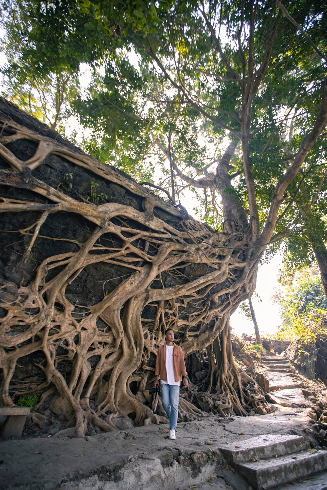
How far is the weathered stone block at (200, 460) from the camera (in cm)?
250.0
